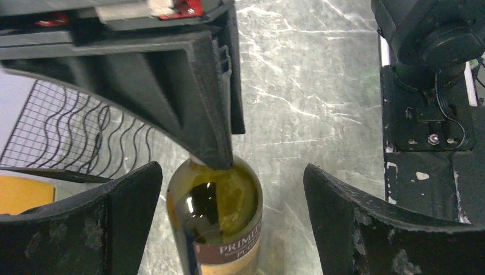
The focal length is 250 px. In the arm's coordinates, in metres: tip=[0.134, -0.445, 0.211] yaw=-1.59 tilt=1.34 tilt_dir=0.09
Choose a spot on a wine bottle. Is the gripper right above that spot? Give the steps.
Wine bottle: at (214, 197)
Where the gripper would land: (231, 168)
Offset right in the image: about -0.013 m
Offset up in the image: about -0.016 m
Image right, in the arm's axes = (cos(yaw), sin(yaw)) = (cos(-1.59), sin(-1.59)) = (-0.019, -1.000)
Image up, in the arm's axes = (-sin(yaw), cos(yaw)) = (1.000, -0.019)
Move = offset right * image right + offset up * image up = -0.013 * (-0.019, -1.000) + (-0.016) * (1.000, -0.019) = (-0.016, 0.013) m
New position = tip + move = (0.134, -0.445) + (-0.016, 0.013) = (0.118, -0.432) m
Distance to move = sqrt((-0.016)^2 + 0.013^2) = 0.021 m
Lined up (within 0.02 m)? 0.021 >= 0.02, so no
